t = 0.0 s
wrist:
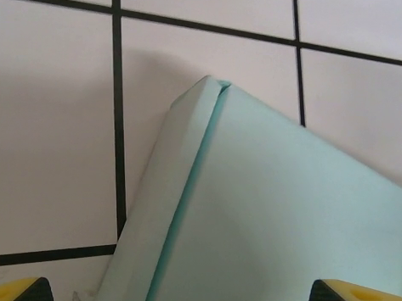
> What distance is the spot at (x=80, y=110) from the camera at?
13.2 centimetres
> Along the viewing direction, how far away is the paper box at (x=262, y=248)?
11.5 centimetres
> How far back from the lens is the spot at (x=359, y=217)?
13.8 centimetres
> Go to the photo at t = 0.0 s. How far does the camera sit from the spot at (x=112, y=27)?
14.3 centimetres
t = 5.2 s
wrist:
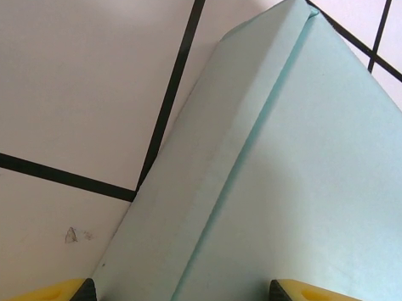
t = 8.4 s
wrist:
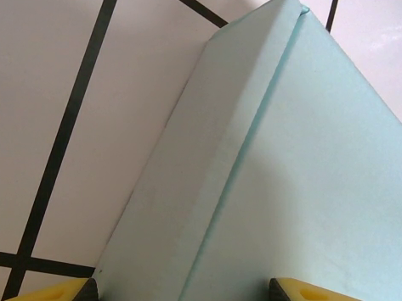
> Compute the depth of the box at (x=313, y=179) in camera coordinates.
10.1 centimetres
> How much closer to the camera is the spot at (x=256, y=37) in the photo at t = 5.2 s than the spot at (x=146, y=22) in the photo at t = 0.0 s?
5.1 centimetres
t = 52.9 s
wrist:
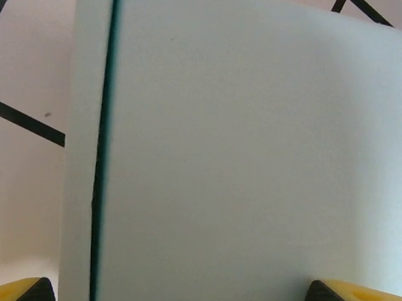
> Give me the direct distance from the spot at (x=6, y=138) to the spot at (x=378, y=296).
10.8 centimetres
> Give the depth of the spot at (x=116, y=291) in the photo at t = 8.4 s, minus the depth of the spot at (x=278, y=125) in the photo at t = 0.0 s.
-3.9 centimetres
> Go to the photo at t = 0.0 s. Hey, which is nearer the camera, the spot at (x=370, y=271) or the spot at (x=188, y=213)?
the spot at (x=188, y=213)
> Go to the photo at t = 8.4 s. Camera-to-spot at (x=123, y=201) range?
11.0 centimetres
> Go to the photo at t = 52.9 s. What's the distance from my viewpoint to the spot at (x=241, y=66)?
9.9 centimetres
